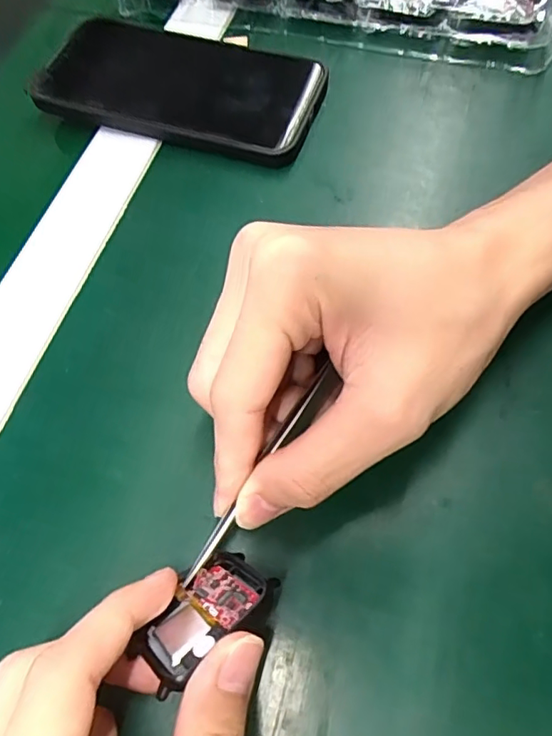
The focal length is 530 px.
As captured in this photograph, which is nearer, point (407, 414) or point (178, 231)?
point (407, 414)

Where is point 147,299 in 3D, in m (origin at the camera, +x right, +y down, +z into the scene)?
(-0.061, -0.032, 0.253)

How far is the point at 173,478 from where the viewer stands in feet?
0.703

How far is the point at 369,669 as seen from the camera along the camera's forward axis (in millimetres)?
184

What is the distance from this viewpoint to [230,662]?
0.511ft

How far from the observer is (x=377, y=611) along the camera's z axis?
192 mm

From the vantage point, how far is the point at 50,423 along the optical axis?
229mm

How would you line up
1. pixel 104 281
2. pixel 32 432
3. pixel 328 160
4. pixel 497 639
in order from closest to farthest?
pixel 497 639
pixel 32 432
pixel 104 281
pixel 328 160

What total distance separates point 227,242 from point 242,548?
147 mm

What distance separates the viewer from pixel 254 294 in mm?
162

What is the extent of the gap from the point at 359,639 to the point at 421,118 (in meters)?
0.263

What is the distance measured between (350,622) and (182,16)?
0.377 meters

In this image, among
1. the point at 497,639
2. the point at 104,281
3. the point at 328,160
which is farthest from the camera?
the point at 328,160

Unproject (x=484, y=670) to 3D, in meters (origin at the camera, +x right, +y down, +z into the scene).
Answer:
(0.071, 0.103, 0.181)

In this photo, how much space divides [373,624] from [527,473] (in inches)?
3.29

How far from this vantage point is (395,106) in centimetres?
29.8

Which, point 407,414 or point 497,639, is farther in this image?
point 497,639

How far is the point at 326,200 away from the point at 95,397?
153mm

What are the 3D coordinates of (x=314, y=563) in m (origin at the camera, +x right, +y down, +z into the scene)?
(0.014, 0.074, 0.201)

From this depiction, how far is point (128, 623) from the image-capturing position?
0.162m

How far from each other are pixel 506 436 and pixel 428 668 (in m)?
0.092

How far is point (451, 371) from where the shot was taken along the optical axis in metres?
0.169
